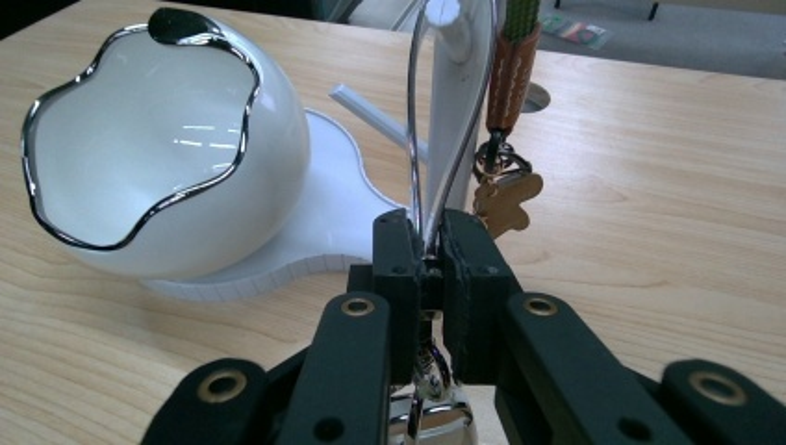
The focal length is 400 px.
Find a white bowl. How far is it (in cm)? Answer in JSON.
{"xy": [165, 141], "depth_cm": 24.3}
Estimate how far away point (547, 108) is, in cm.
33.0
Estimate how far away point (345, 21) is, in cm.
176.3
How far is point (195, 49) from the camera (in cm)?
17.6
